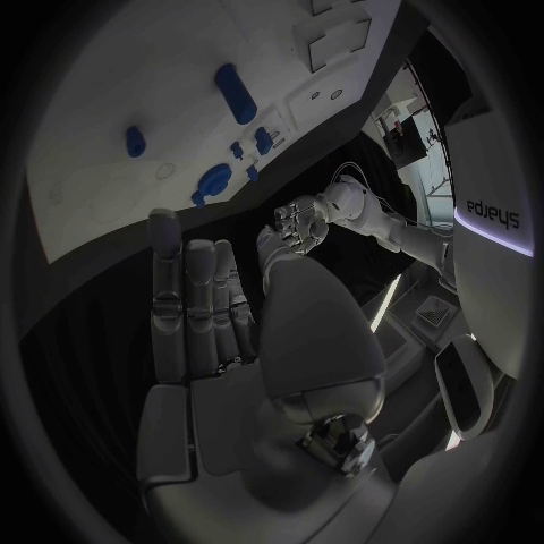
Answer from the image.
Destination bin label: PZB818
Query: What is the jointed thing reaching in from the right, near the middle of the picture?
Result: A robot arm and hand
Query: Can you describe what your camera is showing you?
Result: A dim fisheye view shows a robotic hand with grey fingers in front, several blue parts on a pale tabletop, and another robot arm beside a white body.
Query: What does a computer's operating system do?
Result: It manages the computer's hardware and lets programs run on it.
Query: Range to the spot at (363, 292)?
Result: 123.8cm.
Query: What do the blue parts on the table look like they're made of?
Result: They look like they're made of plastic.
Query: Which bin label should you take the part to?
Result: PZB818
